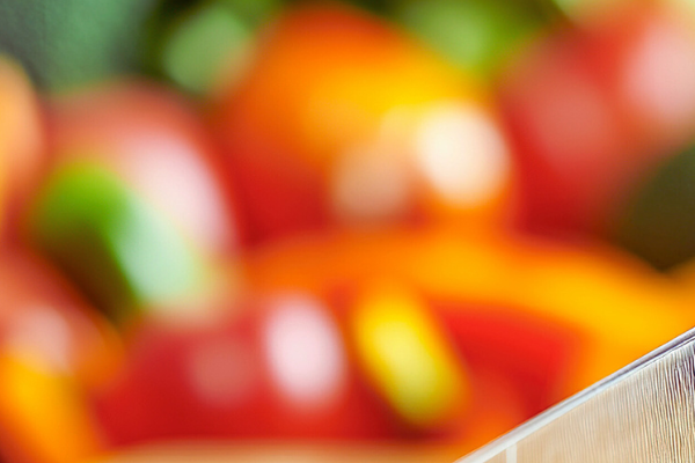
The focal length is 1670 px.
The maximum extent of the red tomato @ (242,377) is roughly 5.9 cm.
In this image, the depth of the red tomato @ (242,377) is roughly 37.4 cm.
